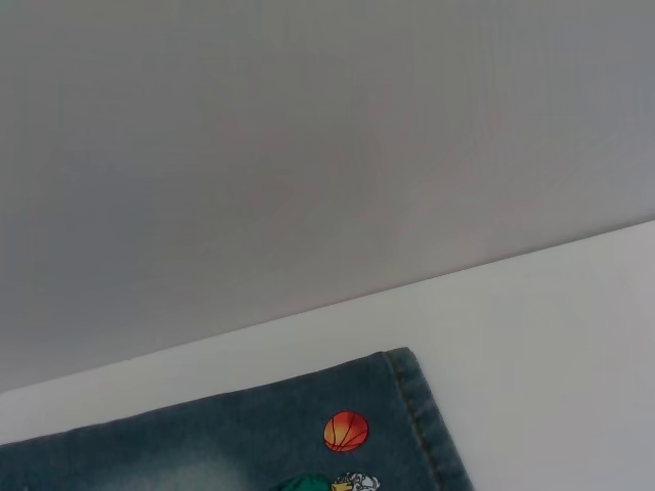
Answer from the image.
From the lens, the point at (260, 337) is about forty-eight centimetres away.
The distance of the point at (384, 206) from the point at (260, 337) is about fourteen centimetres.
The point at (268, 391) sits forty-three centimetres from the camera.
